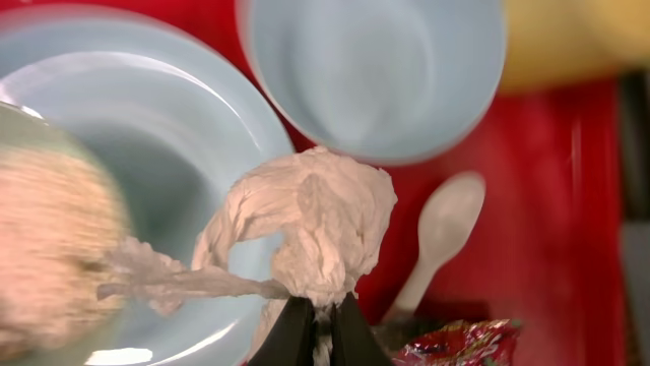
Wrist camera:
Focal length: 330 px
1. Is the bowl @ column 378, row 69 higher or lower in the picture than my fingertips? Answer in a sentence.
The bowl @ column 378, row 69 is higher in the picture.
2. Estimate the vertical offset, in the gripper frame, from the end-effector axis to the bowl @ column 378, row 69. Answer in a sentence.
In the end effector frame, the vertical misalignment between the approach axis and the bowl @ column 378, row 69 is 4.9 cm up.
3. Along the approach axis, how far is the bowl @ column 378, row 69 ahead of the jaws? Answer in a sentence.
Along the tool axis, the bowl @ column 378, row 69 sits beyond the tool tip by 12.5 cm.
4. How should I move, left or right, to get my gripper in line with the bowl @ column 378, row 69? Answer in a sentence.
To bring the tool in line with the bowl @ column 378, row 69, nudge it right.
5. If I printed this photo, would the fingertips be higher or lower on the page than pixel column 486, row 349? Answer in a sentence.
In the photo, the fingertips appear higher than pixel column 486, row 349.
